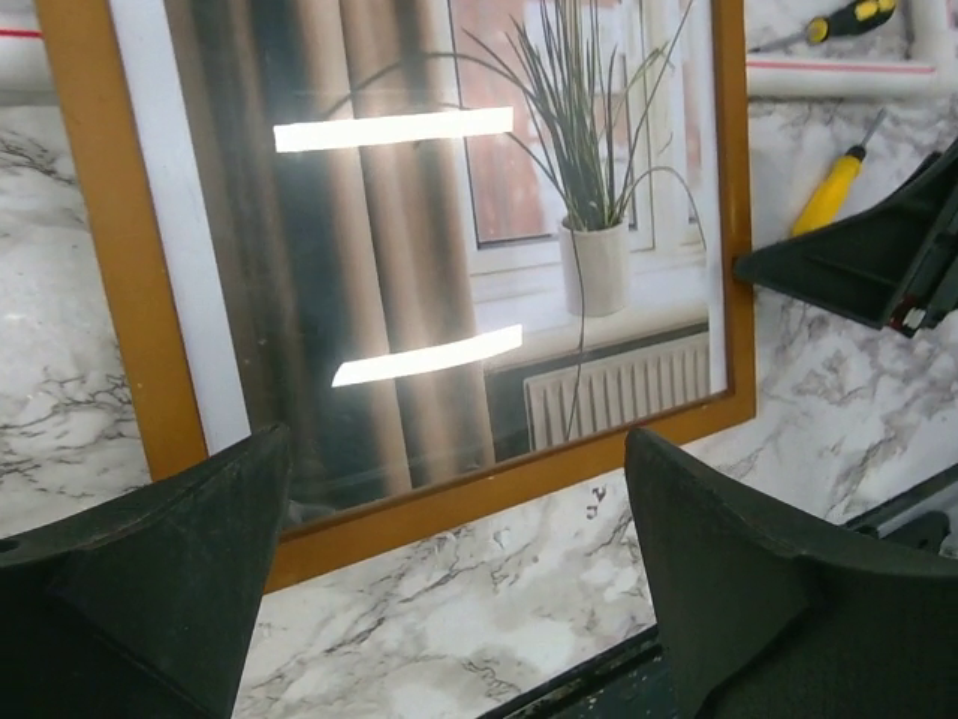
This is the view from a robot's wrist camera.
tool tip to the screwdriver @ column 833, row 190, distance please
Roughly is fine.
Answer: approximately 404 mm
